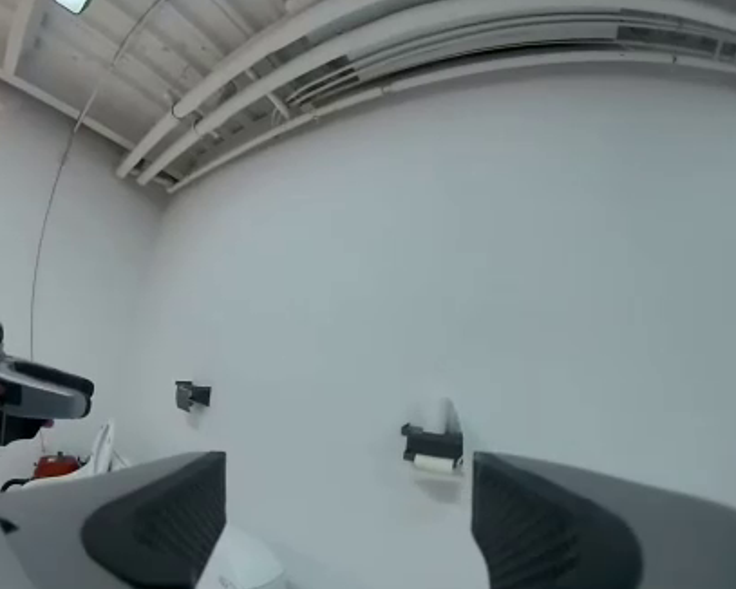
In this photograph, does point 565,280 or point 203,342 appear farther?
point 203,342

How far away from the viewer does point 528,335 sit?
691 millimetres

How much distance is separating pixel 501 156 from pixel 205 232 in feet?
5.205

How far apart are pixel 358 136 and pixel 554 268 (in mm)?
976

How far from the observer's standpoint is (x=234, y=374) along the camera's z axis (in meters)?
1.081

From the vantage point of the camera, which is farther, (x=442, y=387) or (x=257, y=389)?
(x=257, y=389)

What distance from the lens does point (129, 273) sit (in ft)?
5.378

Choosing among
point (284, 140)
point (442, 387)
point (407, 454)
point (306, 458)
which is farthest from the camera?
point (284, 140)

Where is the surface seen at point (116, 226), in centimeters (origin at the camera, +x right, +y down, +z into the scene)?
(-186.1, -55.7, 156.3)

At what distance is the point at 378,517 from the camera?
687 mm

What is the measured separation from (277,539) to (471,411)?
88.4 cm

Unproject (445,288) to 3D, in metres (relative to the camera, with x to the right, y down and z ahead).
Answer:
(0.238, -0.021, 0.825)

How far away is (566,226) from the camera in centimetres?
72.3

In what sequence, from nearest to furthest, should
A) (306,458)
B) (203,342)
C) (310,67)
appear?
(306,458) < (310,67) < (203,342)

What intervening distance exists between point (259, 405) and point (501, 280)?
976 millimetres

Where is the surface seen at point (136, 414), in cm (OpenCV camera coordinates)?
(-157.5, 79.7, 138.1)

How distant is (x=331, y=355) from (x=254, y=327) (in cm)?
41.7

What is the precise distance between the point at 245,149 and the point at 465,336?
5.164 feet

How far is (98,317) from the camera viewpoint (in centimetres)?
138.9

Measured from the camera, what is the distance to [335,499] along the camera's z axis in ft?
2.473

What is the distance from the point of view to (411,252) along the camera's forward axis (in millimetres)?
906

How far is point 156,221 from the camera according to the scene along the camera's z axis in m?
1.875

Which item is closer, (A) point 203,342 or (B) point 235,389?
(B) point 235,389
